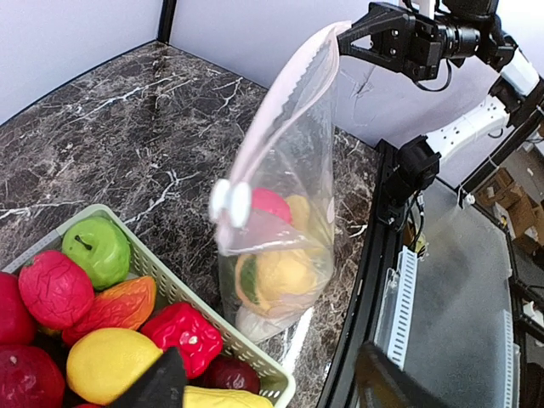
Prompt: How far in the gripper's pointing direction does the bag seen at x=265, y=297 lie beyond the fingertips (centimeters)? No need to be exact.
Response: 14

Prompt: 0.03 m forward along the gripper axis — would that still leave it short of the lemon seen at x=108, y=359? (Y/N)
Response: Y

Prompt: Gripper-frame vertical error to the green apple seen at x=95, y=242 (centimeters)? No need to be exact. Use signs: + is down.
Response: 5

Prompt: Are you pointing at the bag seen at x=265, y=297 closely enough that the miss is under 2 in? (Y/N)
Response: N

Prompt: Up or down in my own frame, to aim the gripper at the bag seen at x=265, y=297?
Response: down

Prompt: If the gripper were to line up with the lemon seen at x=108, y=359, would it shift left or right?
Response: left

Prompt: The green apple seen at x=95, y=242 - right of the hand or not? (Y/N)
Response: N

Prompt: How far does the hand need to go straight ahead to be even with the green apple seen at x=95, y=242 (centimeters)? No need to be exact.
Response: 15

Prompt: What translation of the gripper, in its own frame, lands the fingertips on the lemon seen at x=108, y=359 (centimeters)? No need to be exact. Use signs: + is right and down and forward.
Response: [-12, 9, 5]

